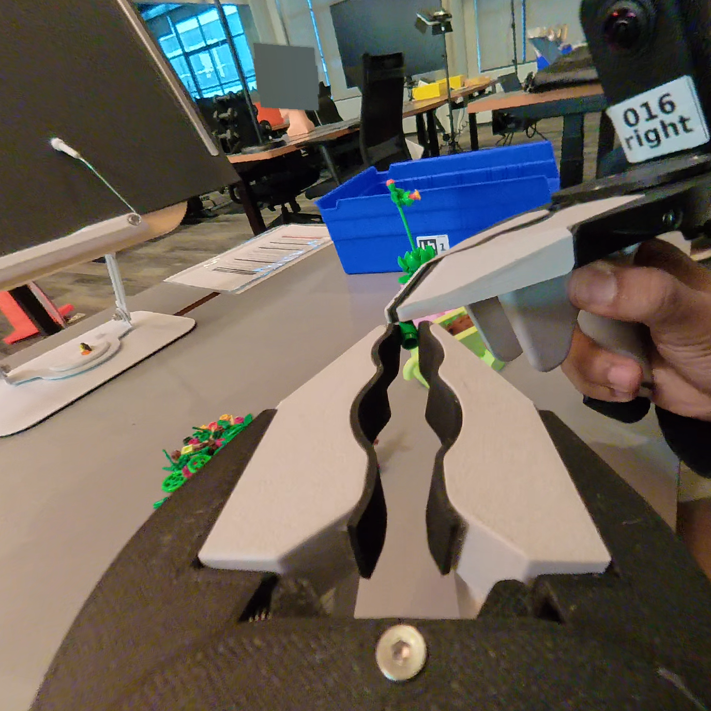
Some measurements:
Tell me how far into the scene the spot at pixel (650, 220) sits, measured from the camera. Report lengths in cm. About 13.3 centimetres.
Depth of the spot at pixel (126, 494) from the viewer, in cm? I'd say 32.2 centimetres.
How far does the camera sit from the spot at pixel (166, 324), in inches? It's about 22.7 inches away.
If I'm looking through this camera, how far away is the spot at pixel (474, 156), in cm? I'd estimate 61.1 centimetres.
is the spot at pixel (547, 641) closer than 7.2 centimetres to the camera yes
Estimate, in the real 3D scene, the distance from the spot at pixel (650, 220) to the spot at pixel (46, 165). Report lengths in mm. Roughly 502 millimetres in a straight line.
